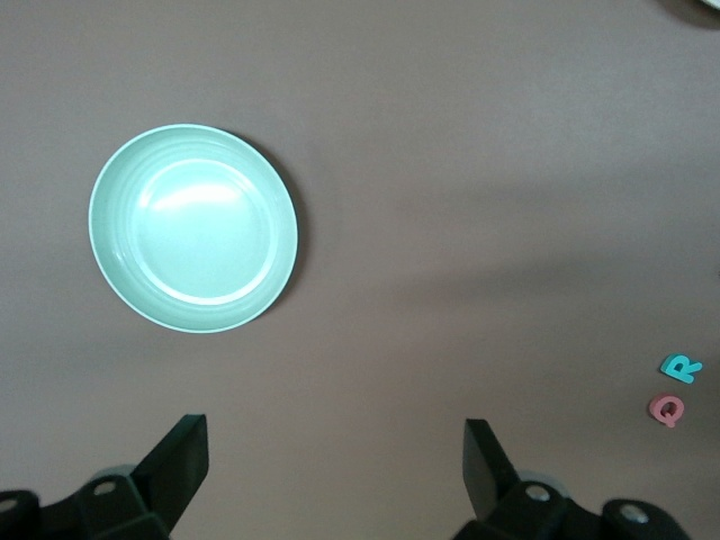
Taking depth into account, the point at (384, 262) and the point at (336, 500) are 0.289 m apart.
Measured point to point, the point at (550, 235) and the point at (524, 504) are 0.383 m apart.
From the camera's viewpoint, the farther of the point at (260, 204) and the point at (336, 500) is the point at (336, 500).
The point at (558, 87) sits 0.408 m from the camera.
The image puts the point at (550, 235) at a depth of 0.439 m.
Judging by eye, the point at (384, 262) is 0.445 m from the camera.
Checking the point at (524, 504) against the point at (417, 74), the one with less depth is the point at (524, 504).
